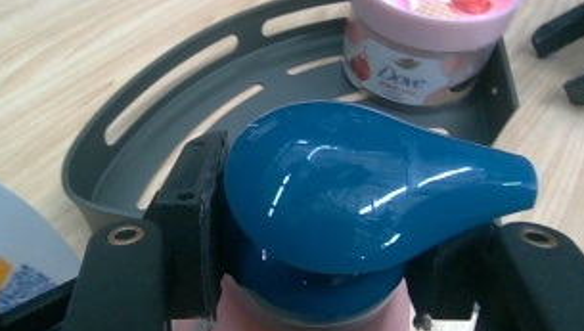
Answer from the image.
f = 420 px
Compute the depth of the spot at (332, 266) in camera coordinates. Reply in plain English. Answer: The camera sees the spot at (332, 266) at a depth of 7.4 cm.
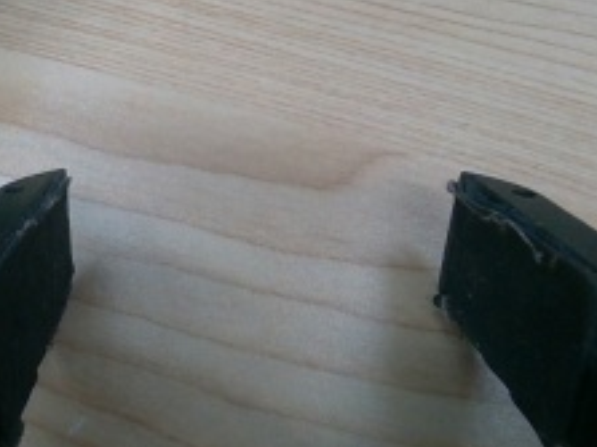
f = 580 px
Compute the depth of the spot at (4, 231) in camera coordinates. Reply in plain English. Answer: The camera sees the spot at (4, 231) at a depth of 6.3 cm.
